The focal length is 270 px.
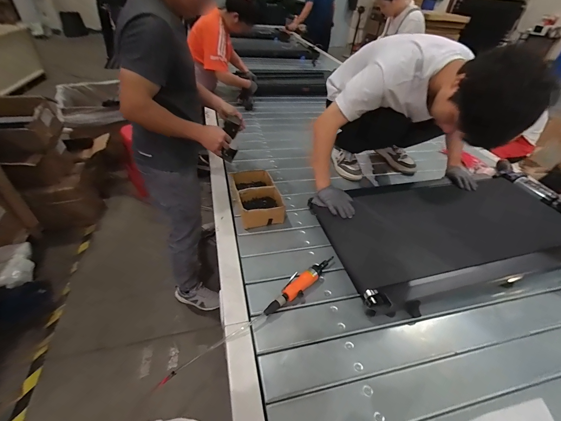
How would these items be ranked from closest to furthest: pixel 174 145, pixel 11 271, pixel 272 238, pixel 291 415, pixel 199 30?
pixel 291 415 < pixel 272 238 < pixel 174 145 < pixel 11 271 < pixel 199 30

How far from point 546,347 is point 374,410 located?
0.544 metres

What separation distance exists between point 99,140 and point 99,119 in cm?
16.4

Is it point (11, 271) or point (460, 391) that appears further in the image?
point (11, 271)

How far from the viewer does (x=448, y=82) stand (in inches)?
31.00

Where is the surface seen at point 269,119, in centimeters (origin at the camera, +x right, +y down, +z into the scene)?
(-8.1, -67.0, 199.4)

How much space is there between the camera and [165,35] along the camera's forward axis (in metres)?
0.901

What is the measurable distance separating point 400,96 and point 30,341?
6.317 ft

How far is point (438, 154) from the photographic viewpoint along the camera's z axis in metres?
1.507

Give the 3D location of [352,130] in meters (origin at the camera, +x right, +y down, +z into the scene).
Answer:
(0.316, -0.350, 1.180)

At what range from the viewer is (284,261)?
34.59 inches

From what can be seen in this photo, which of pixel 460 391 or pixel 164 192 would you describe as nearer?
pixel 460 391

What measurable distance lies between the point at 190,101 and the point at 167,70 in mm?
209

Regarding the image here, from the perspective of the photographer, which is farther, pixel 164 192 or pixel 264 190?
pixel 164 192

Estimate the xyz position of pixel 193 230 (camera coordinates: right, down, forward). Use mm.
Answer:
(-399, 90, 1236)

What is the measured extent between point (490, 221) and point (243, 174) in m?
0.991

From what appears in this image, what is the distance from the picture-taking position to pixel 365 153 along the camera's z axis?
155.4 centimetres

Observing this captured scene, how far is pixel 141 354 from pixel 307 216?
42.47 inches

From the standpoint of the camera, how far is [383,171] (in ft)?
4.643

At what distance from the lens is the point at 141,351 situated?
4.387ft

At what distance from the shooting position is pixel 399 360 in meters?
0.658

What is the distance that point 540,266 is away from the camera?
89.2cm

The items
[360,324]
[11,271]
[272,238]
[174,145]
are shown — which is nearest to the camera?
[360,324]
